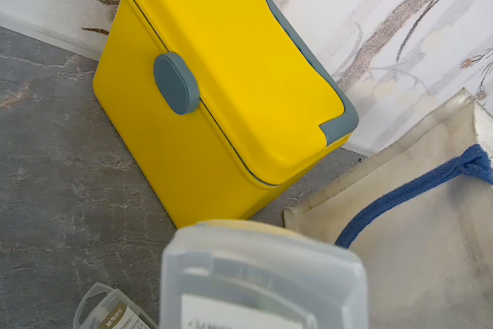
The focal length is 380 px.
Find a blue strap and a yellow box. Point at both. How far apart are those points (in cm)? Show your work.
Blue strap: at (472, 165), depth ≈ 25.6 cm
Yellow box: at (227, 108), depth ≈ 27.5 cm
Difference in the image plane ≈ 17.1 cm
Depth difference = 27.5 − 25.6 = 1.9 cm
Distance = √(difference in the image plane² + depth difference²) = √(17.1² + 1.9²) = 17.2 cm
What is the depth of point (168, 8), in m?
0.287
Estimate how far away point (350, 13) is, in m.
0.486
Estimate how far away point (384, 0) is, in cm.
48.0
